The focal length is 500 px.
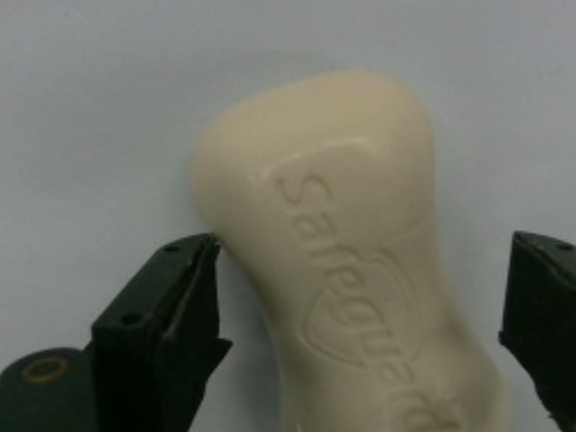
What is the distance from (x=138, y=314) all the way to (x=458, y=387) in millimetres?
66

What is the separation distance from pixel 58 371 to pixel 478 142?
106 millimetres

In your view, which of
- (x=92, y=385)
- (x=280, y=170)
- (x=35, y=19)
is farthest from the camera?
(x=35, y=19)

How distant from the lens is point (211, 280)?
93 millimetres

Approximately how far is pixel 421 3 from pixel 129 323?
0.334 feet

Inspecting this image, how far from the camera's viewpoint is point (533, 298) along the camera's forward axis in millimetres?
86

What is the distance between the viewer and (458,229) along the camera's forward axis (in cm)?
12.6

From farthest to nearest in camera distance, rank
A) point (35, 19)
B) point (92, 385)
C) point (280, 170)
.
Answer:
point (35, 19) → point (280, 170) → point (92, 385)

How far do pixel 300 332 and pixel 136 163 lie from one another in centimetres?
6.1

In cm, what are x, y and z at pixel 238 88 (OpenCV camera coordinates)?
(-1.2, -3.1, 12.2)

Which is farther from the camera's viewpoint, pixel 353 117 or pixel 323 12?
pixel 323 12

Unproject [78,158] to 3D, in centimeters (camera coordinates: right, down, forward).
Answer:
(-4.9, -1.3, 12.2)

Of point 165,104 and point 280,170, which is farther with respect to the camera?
point 165,104

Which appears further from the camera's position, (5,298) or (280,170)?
(5,298)

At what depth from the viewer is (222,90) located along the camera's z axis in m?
0.122

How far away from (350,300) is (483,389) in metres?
0.030

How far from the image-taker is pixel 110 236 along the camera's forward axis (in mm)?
123

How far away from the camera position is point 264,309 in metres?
0.093

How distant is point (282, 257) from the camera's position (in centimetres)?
8.8

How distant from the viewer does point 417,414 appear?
10.1 cm

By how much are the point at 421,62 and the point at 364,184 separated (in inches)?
2.15

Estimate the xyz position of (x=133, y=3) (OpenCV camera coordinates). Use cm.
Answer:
(-3.6, -5.0, 12.0)

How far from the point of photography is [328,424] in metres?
0.095
